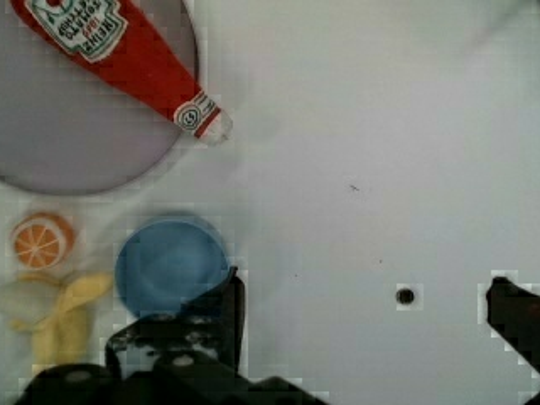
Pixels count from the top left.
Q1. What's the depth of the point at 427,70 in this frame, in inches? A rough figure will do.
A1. 20 inches

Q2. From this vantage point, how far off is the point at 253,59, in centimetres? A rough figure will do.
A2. 50 centimetres

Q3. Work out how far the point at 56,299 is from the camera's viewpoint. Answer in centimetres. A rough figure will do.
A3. 47 centimetres

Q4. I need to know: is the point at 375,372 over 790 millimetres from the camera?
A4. nope

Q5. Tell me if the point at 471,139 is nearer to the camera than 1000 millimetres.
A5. yep

